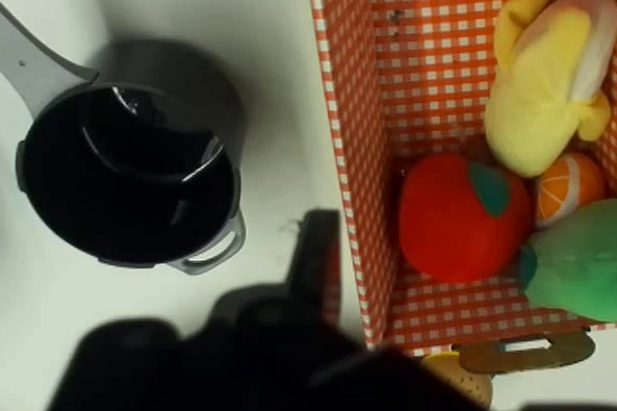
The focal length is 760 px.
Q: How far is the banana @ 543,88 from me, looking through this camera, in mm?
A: 415 mm
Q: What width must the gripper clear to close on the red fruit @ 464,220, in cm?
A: 8.2 cm
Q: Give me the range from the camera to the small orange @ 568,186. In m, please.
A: 0.469 m
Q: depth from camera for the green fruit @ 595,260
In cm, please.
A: 41.8 cm
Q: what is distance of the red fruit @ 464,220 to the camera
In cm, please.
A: 43.8 cm
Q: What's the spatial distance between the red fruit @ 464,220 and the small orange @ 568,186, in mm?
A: 75 mm
